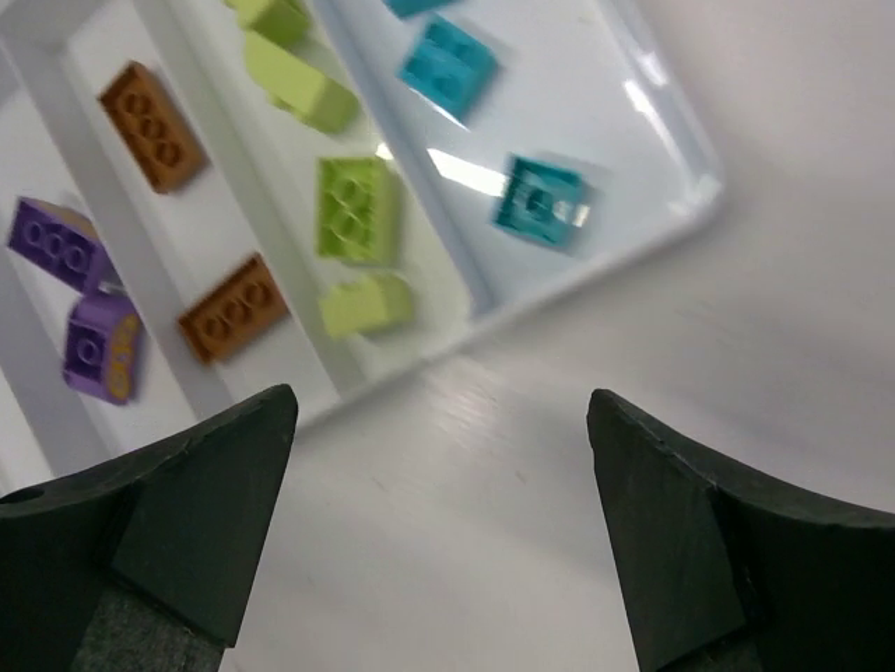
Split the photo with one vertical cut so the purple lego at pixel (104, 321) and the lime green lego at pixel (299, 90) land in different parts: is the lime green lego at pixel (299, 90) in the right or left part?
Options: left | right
right
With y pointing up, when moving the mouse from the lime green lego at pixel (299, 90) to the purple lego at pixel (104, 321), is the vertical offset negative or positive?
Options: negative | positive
negative
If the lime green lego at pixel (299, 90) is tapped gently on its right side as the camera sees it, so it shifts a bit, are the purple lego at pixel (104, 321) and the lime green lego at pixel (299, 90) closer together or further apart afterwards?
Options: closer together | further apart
closer together
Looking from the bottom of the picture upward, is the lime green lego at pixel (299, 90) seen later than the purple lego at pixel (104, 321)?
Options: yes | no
yes
